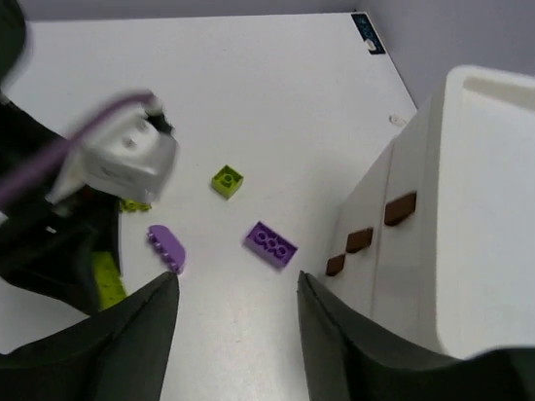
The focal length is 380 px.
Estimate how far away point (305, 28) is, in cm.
70.6
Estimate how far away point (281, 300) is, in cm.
48.8
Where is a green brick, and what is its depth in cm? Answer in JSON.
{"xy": [227, 182], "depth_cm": 52.2}
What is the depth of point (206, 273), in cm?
48.6
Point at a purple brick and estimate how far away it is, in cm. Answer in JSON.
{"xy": [266, 242], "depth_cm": 49.5}
